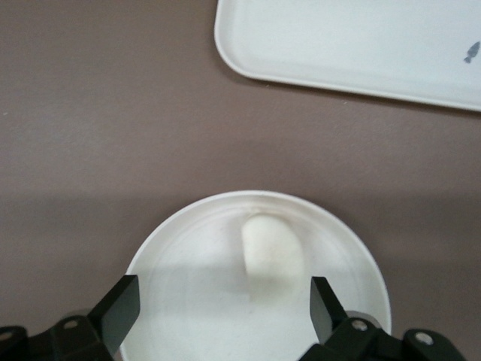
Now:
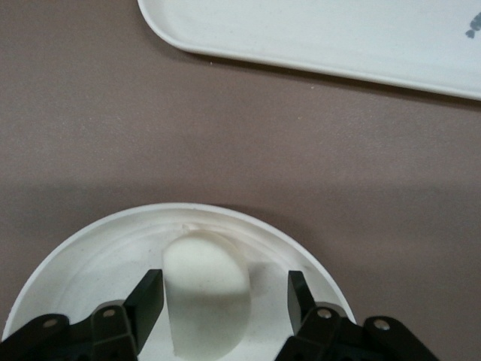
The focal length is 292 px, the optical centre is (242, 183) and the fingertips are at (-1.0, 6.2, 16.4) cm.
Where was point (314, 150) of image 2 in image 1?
[347, 150]
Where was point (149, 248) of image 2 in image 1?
[222, 227]
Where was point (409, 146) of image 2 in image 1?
[421, 146]
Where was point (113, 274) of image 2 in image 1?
[193, 247]
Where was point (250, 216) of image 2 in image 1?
[304, 200]
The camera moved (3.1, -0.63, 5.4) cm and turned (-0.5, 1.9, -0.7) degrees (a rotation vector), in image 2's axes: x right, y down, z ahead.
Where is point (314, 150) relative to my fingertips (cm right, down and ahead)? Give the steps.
Same point in image 1: (347, 150)
Lens distortion: small
With the camera's turn undone = (347, 150) rotated by (0.5, -1.9, 0.7) degrees = (337, 149)
Disparity in x = 337 - 314 = 23 px
Pixels from centre = 337 - 242 = 95 px
Depth = (focal length * move right - pixels from centre * move ahead) / disparity = (292 * 3.1 - 95 * 5.4) / 23 = (905.2 - 513) / 23 = 392.2 / 23 = 17.1 cm
Right of the camera = (x - centre x) * depth / focal length = (314 - 242) * 17.1 / 292 = 4.2 cm
Down from the camera = (y - centre y) * depth / focal length = (150 - 183) * 17.1 / 292 = -1.9 cm
From the fingertips = (right, down, depth) - fingertips = (4.2, -1.9, 17.1) - (-1.0, 6.2, 16.4) = (5.2, -8.1, 0.7) cm
If I closed now, would that point be between the fingertips? no
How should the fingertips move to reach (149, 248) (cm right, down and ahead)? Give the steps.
Same point in image 1: (222, 227)
Lens distortion: small
With the camera's turn undone = (222, 227) rotated by (0.5, -1.9, 0.7) degrees = (212, 224)
Disparity in x = 212 - 149 = 63 px
Pixels from centre = 212 - 242 = -30 px
Depth = (focal length * move right - pixels from centre * move ahead) / disparity = (292 * 3.1 - (-30) * 5.4) / 63 = (905.2 - (-162)) / 63 = 1067.2 / 63 = 16.9 cm
Right of the camera = (x - centre x) * depth / focal length = (149 - 242) * 16.9 / 292 = -5.4 cm
Down from the camera = (y - centre y) * depth / focal length = (248 - 183) * 16.9 / 292 = 3.8 cm
From the fingertips = (right, down, depth) - fingertips = (-5.4, 3.8, 16.9) - (-1.0, 6.2, 16.4) = (-4.4, -2.4, 0.5) cm
If I closed now, would that point be between the fingertips? no
